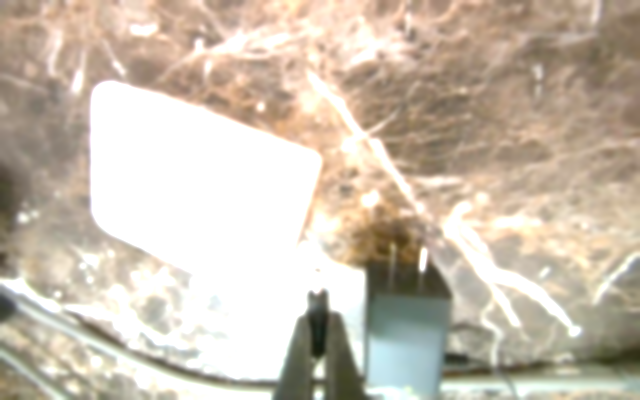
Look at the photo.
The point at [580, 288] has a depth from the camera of 4 inches.
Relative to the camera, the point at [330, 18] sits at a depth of 4 inches.
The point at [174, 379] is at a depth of 7 inches.
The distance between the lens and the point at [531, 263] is 4 inches.
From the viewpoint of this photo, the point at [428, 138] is 4 inches away.
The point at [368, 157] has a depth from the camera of 4 inches.
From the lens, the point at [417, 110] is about 4 inches away.
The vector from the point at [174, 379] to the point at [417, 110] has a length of 9 inches.
